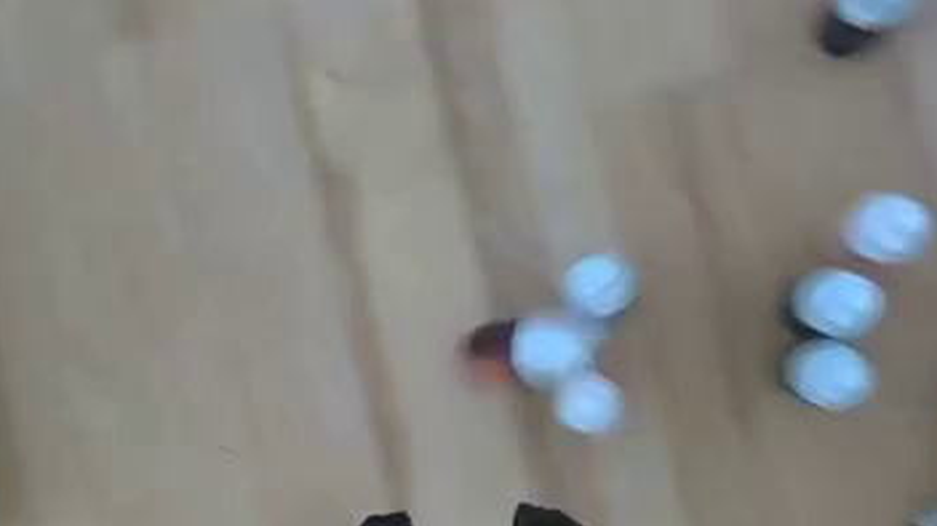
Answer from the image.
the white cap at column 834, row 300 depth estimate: 23 centimetres.
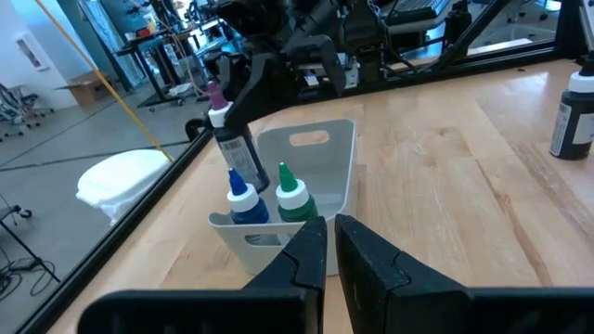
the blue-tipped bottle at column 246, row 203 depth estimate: 28 centimetres.
